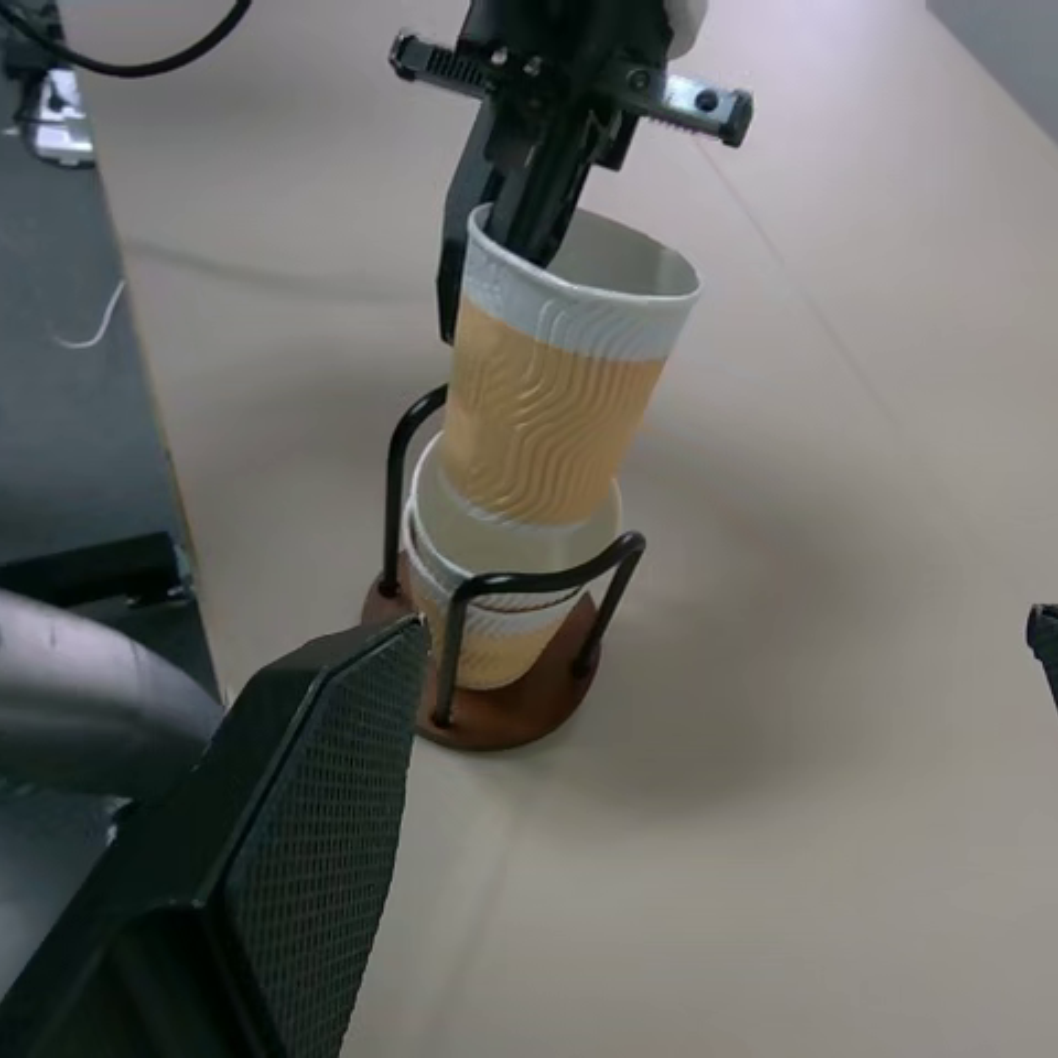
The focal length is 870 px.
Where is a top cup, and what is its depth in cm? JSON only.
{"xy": [563, 347], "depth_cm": 22.5}
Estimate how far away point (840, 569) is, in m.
0.453
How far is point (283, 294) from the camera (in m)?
0.444
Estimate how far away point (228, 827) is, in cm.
6.2
